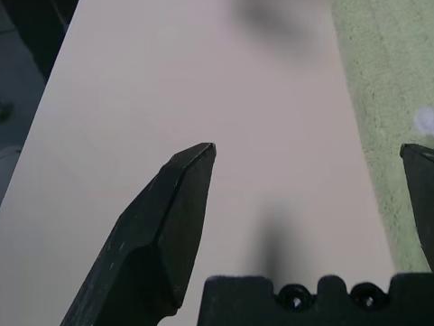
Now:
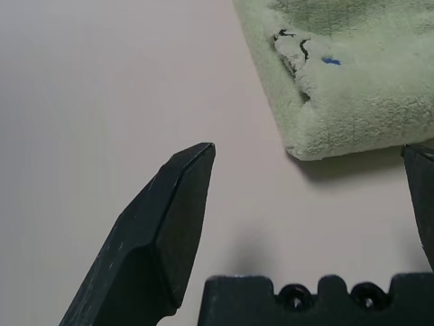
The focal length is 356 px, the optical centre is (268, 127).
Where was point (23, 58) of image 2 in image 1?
[92, 160]
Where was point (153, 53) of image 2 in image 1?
[238, 161]
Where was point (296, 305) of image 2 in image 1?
on the gripper
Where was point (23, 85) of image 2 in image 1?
[87, 211]
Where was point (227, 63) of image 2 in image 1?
[339, 191]
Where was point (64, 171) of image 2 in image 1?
out of view
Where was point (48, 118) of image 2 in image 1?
hidden
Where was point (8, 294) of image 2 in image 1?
out of view
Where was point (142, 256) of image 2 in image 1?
on the gripper
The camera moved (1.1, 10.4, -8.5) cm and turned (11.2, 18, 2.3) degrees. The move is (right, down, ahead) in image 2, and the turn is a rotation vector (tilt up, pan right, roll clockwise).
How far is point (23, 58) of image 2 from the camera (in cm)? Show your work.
In image 1: (92, 160)
Lens distortion: small
With the camera's turn undone = (92, 160) rotated by (-11.2, -18, -2.3) degrees = (-90, 264)
Parallax in y = 264 - 58 = 206 px
Pixels from centre = 264 - 127 = 137 px
Depth = (focal length * move down - pixels from centre * move ahead) / parallax = (356 * 10.4 - 137 * (-8.5)) / 206 = (3702.4 - (-1164.5)) / 206 = 4866.9 / 206 = 23.6 cm
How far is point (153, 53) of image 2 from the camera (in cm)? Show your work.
In image 1: (238, 161)
Lens distortion: small
With the camera's turn undone = (238, 161) rotated by (-11.2, -18, -2.3) degrees = (117, 244)
Parallax in y = 244 - 53 = 191 px
Pixels from centre = 244 - 127 = 117 px
Depth = (focal length * move down - pixels from centre * move ahead) / parallax = (356 * 10.4 - 117 * (-8.5)) / 191 = (3702.4 - (-994.5)) / 191 = 4696.9 / 191 = 24.6 cm
